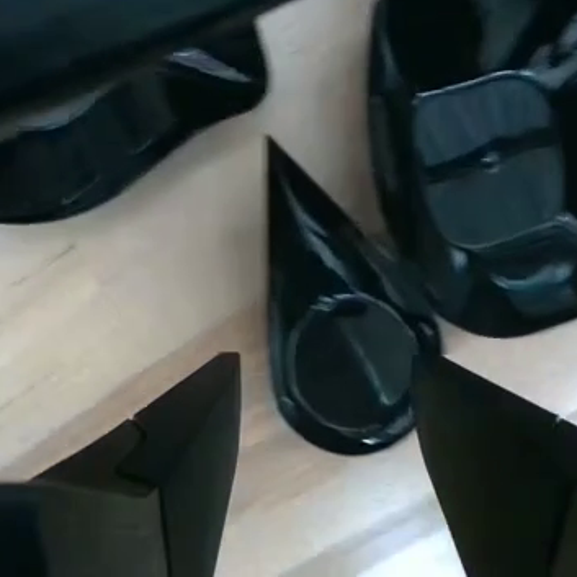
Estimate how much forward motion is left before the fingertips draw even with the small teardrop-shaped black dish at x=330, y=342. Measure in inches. Approximately 1.3 in.
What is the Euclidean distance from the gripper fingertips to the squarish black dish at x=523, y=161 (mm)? Approximately 77 mm.
